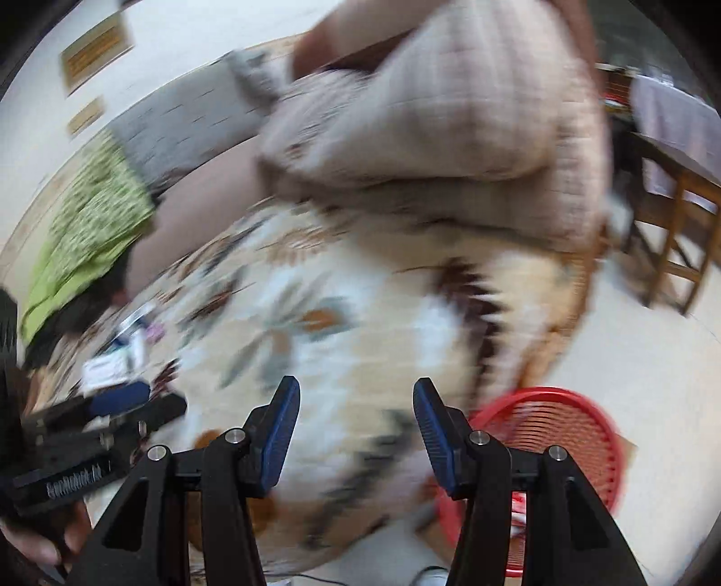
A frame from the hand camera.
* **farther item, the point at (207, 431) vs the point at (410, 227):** the point at (410, 227)
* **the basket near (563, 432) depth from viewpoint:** 24.4 centimetres
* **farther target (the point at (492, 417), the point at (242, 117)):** the point at (242, 117)
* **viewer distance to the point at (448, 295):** 24.9 centimetres
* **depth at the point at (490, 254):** 26.7 centimetres
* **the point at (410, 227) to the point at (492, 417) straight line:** 25.5 centimetres
